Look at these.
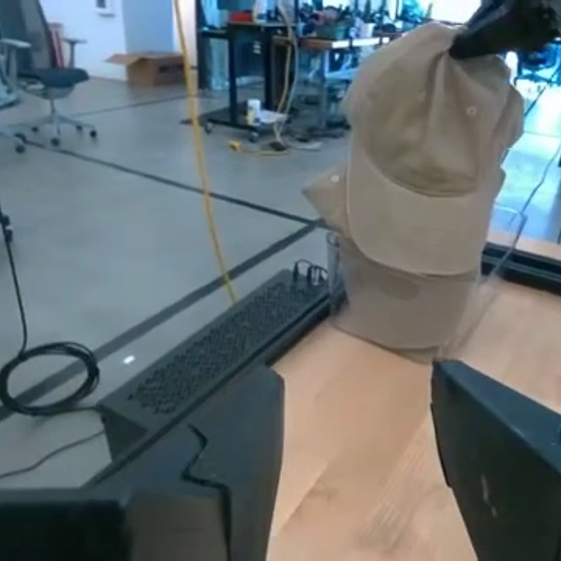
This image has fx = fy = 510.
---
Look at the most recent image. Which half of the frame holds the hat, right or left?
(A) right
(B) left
(A)
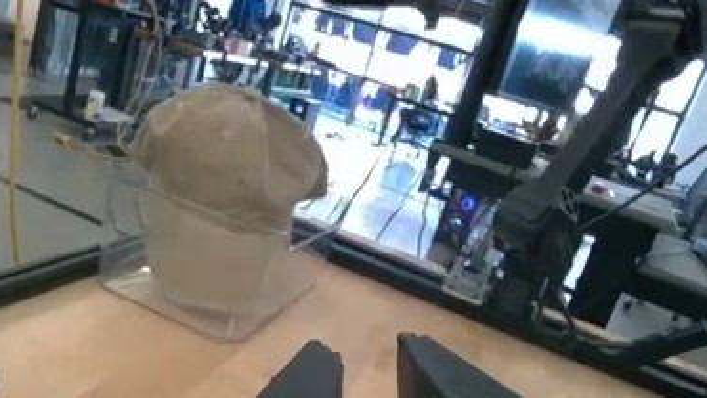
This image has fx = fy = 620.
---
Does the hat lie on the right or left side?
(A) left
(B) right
(A)
